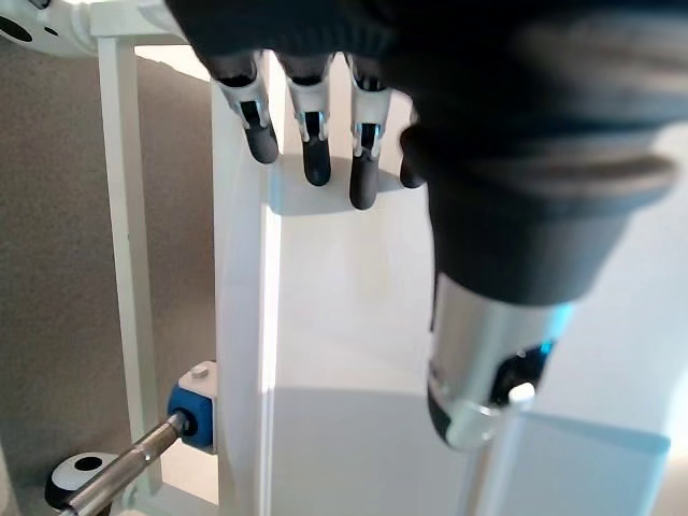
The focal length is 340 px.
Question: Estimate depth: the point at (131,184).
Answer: Approx. 33.9cm

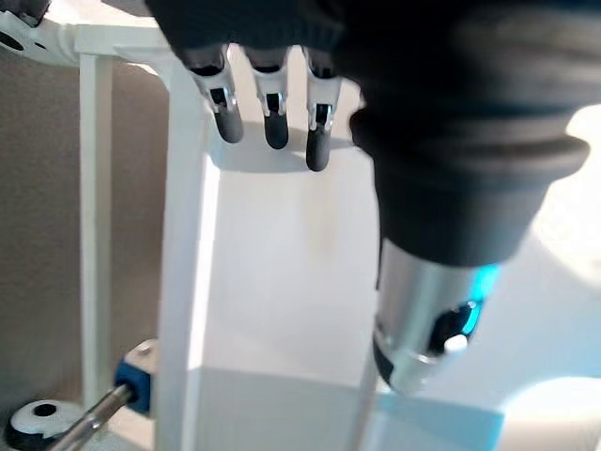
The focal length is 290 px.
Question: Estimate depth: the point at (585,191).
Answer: Approx. 14.0cm

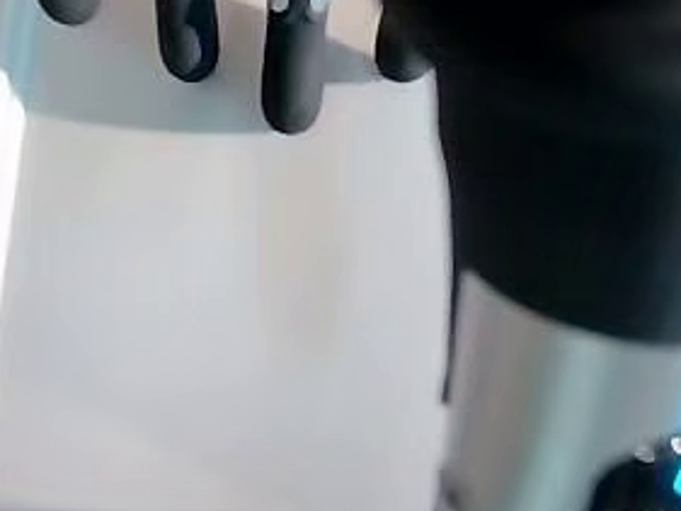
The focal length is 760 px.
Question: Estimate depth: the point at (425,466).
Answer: Approx. 17.3cm

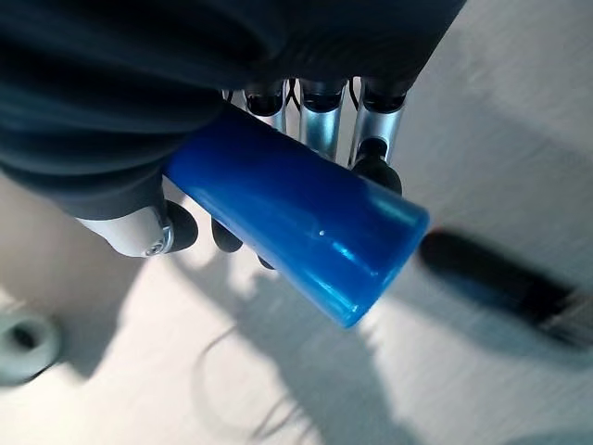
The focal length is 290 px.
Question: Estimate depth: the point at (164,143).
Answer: Approx. 6.8cm

